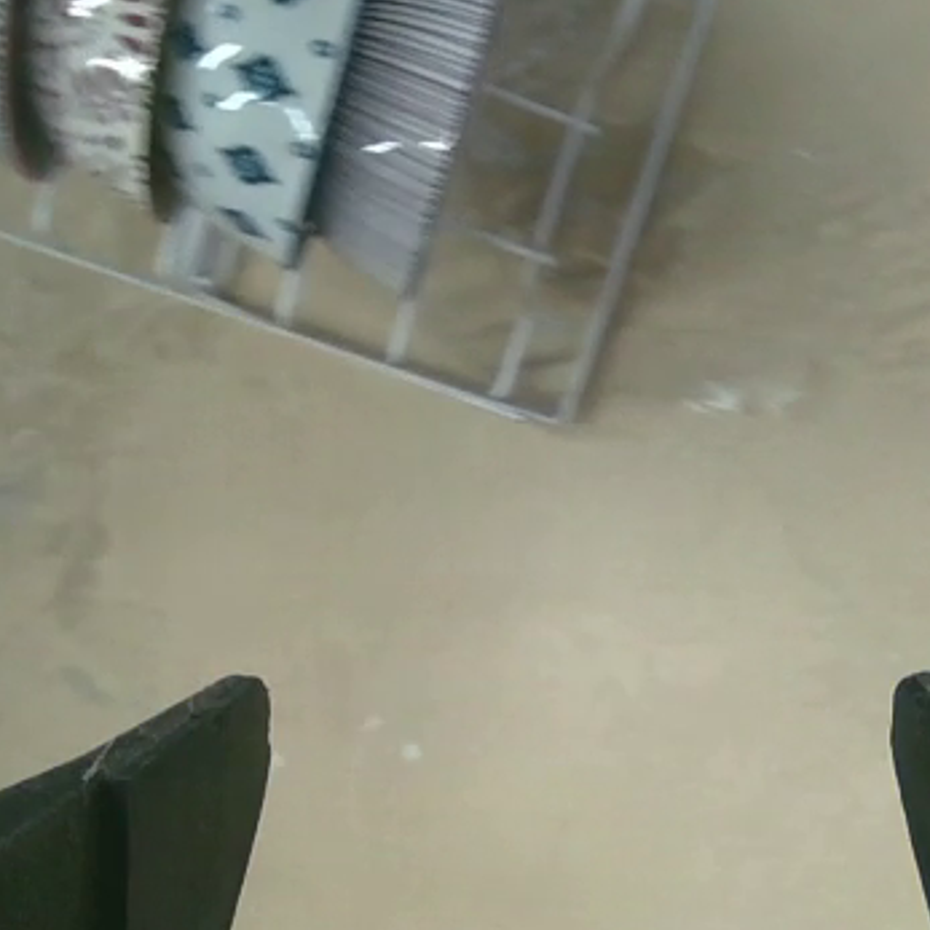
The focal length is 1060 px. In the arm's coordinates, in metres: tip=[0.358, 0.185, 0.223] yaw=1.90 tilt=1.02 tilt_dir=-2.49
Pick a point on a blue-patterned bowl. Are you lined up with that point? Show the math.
Blue-patterned bowl: pixel (266, 4)
Going straight down, the gripper lands at: (888, 665)
Gap right in the image ≈ -0.109 m
Gap up in the image ≈ 0.162 m
Image right, in the arm's axes = (cos(yaw), sin(yaw)) = (cos(1.90), sin(1.90)) = (-0.323, 0.946)
Image up, in the arm's axes = (-sin(yaw), cos(yaw)) = (-0.946, -0.323)
Move = gap right · image right + gap up · image up = -0.109 · (-0.323, 0.946) + 0.162 · (-0.946, -0.323) = (-0.118, -0.155) m
Goal = tip + move = (0.358, 0.185) + (-0.118, -0.155) = (0.240, 0.030) m
Length of the move = √((-0.118)² + (-0.155)²) = 0.195 m
Lined up (within 0.02 m)? 0.195 ≥ 0.02, so no
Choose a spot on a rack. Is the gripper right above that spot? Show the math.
Rack: pixel (505, 325)
Going straight down, the gripper lands at: (888, 665)
Gap right in the image ≈ -0.138 m
Gap up in the image ≈ 0.128 m
Image right, in the arm's axes = (cos(yaw), sin(yaw)) = (cos(1.90), sin(1.90)) = (-0.323, 0.946)
Image up, in the arm's axes = (-sin(yaw), cos(yaw)) = (-0.946, -0.323)
Move = gap right · image right + gap up · image up = -0.138 · (-0.323, 0.946) + 0.128 · (-0.946, -0.323) = (-0.077, -0.172) m
Goal = tip + move = (0.358, 0.185) + (-0.077, -0.172) = (0.281, 0.013) m
Length of the move = √((-0.077)² + (-0.172)²) = 0.188 m
Lined up (within 0.02 m)? 0.188 ≥ 0.02, so no
